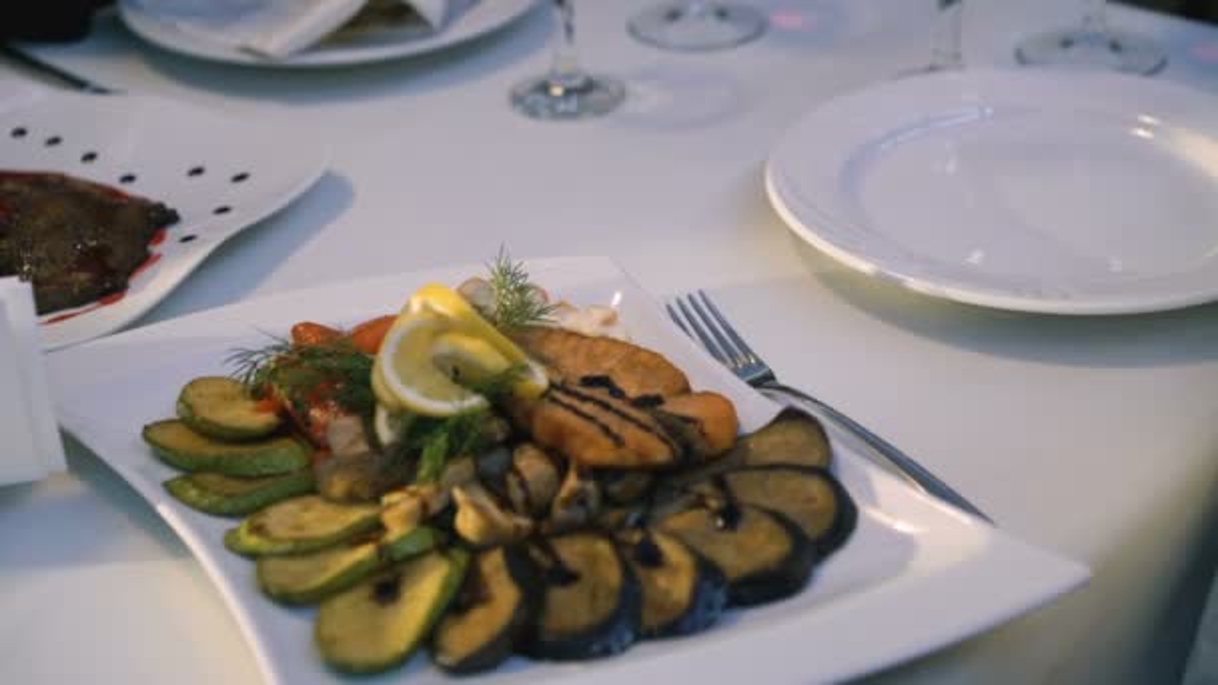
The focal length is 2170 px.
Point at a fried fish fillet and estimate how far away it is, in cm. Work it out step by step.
Position in the image: (601, 361)
Opposite edges: (511, 335), (688, 385)
Apparent size = √((688 - 511)² + (385 - 335)²) = 184 px
True size ≈ 6.7 cm
Depth = focal length × true size / apparent size = 2170 × 6.7 / 184 = 79.0 cm
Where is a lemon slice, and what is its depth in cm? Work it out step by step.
Position in the image: (445, 357)
Opposite edges: (377, 357), (543, 371)
Apparent size = √((543 - 377)² + (371 - 357)²) = 167 px
True size ≈ 5.7 cm
Depth = focal length × true size / apparent size = 2170 × 5.7 / 167 = 74.1 cm
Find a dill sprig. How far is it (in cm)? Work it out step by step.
Position in the image: (307, 373)
Opposite edges: (227, 361), (371, 383)
Apparent size = √((371 - 227)² + (383 - 361)²) = 146 px
True size ≈ 5.2 cm
Depth = focal length × true size / apparent size = 2170 × 5.2 / 146 = 77.3 cm
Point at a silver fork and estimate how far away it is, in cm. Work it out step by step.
Position in the image: (766, 379)
Opposite edges: (670, 303), (990, 519)
Apparent size = √((990 - 670)² + (519 - 303)²) = 386 px
True size ≈ 15.1 cm
Depth = focal length × true size / apparent size = 2170 × 15.1 / 386 = 84.9 cm
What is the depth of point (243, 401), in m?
0.79
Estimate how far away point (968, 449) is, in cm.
80.3
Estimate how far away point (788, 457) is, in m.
0.74
